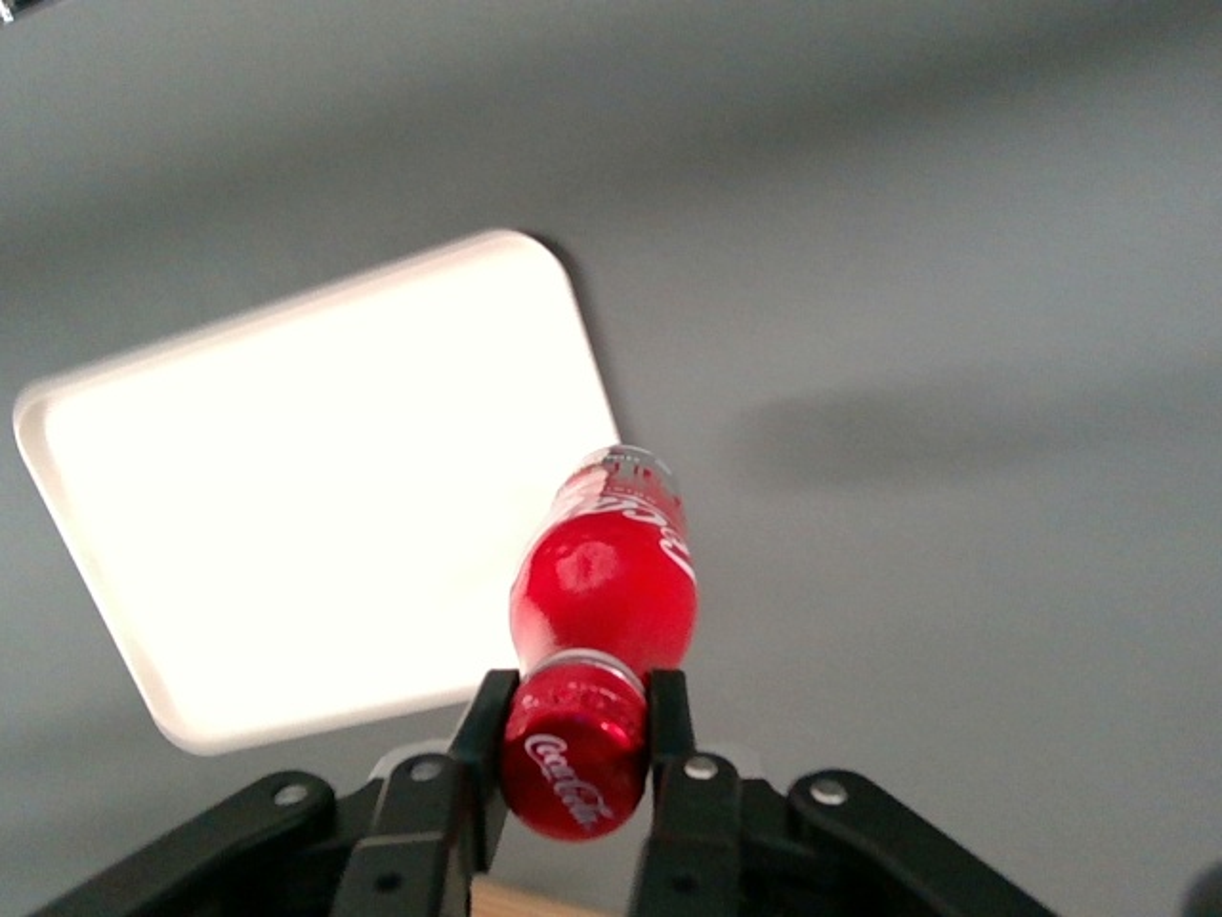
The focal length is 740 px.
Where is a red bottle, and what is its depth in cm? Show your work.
Position in the image: (604, 591)
Opposite edges: (511, 616), (671, 666)
Size in the image = √((671 − 511)² + (666 − 616)²) = 168 px
Actual size ≈ 4.2 cm
Depth = focal length × actual size ÷ size in the image = 740 × 4.2 ÷ 168 = 18.5 cm
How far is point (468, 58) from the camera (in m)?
0.384
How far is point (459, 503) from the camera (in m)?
0.446
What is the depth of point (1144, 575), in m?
0.423
